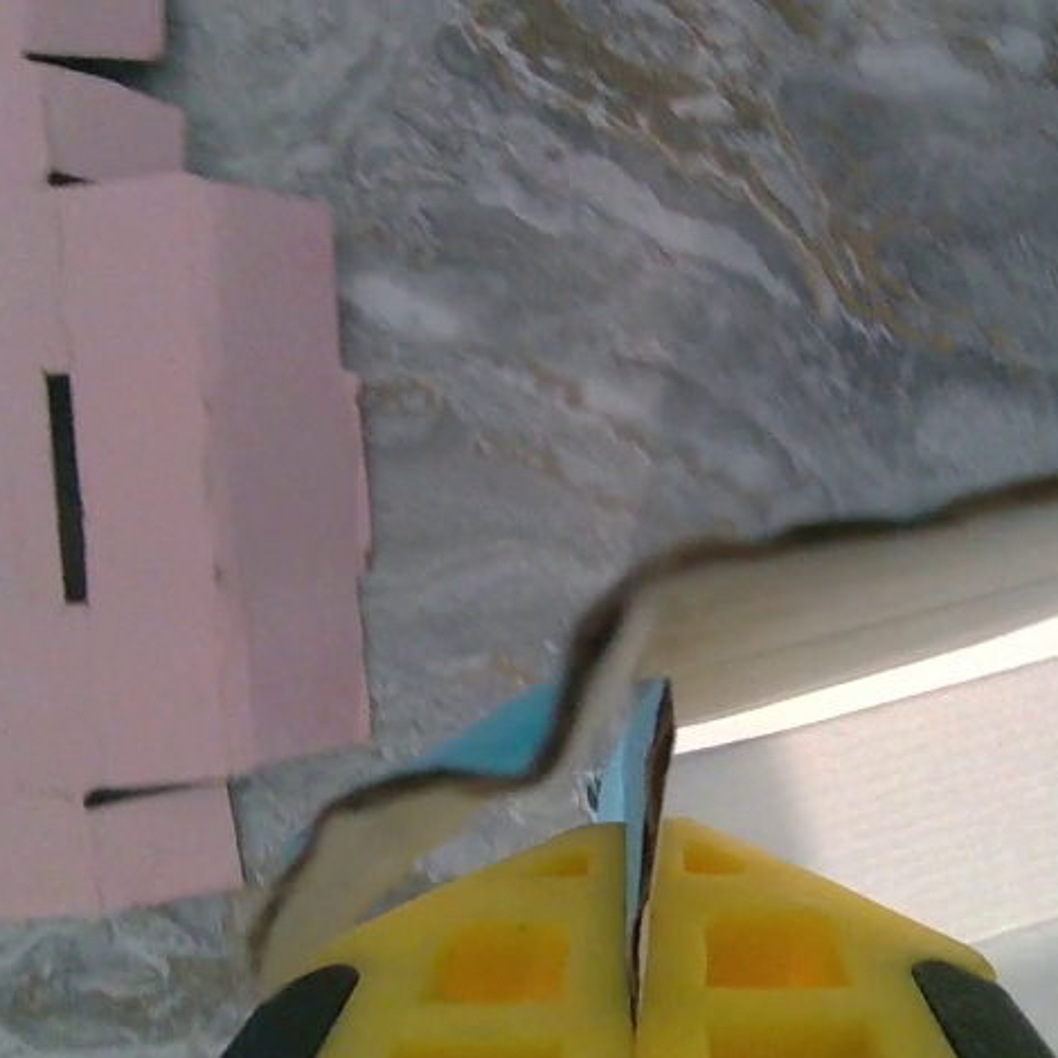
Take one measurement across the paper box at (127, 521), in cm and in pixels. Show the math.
Real size ≈ 15.7 cm
Endpoints: (127, 183), (127, 901)
Size in the image = 901 - 183 = 718 px
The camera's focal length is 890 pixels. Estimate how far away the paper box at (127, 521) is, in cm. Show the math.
Depth = focal length * real size / size in the image = 890 * 15.7 / 718 = 19.5 cm
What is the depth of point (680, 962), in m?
0.063
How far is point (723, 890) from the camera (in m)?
0.074
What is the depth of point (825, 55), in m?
0.240
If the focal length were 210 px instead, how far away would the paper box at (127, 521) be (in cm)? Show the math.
Depth = focal length * real size / size in the image = 210 * 15.7 / 718 = 4.6 cm
